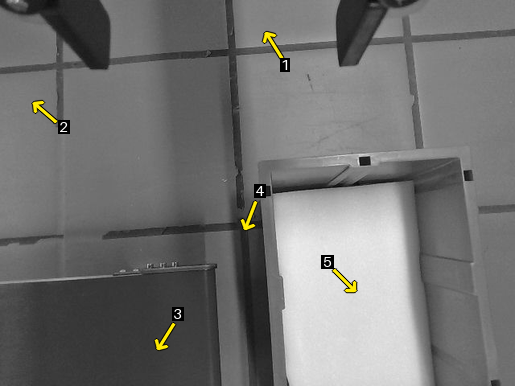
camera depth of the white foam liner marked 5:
0.438 meters
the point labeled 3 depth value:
0.402 meters
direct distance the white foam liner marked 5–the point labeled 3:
0.231 meters
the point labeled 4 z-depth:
0.482 meters
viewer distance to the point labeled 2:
0.504 meters
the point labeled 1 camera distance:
0.512 meters
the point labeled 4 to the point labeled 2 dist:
0.332 meters
